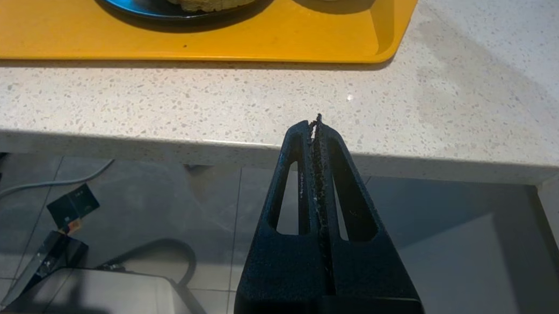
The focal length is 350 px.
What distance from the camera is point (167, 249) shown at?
3.460 feet

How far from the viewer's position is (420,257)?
1.925 ft

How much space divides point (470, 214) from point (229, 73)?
360 mm

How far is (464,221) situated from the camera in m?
0.464

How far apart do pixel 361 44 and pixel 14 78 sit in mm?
303

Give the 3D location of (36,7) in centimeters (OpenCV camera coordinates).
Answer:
(-22.9, -14.1, 31.9)

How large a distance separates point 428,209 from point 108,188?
3.234 feet

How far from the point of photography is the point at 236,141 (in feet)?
0.884

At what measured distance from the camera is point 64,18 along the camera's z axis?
0.315 meters

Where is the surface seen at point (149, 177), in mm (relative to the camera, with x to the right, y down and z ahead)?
(-443, 69, 1166)

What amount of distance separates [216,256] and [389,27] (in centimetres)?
89.9

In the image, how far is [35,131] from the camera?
0.260 metres

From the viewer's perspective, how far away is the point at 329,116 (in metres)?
0.289

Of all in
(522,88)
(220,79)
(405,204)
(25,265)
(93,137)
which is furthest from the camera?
(25,265)

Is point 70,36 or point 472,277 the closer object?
point 70,36

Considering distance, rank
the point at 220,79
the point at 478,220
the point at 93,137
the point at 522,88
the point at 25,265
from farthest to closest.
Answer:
1. the point at 25,265
2. the point at 478,220
3. the point at 522,88
4. the point at 220,79
5. the point at 93,137

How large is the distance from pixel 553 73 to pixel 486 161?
142mm

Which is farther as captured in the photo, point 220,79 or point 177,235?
point 177,235

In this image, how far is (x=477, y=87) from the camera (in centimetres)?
31.8

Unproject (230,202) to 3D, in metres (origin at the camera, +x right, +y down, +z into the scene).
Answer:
(-0.167, 0.149, 1.148)

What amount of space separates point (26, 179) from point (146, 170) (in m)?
0.388

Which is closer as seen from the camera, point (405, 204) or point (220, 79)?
point (220, 79)

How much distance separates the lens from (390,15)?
0.324 meters
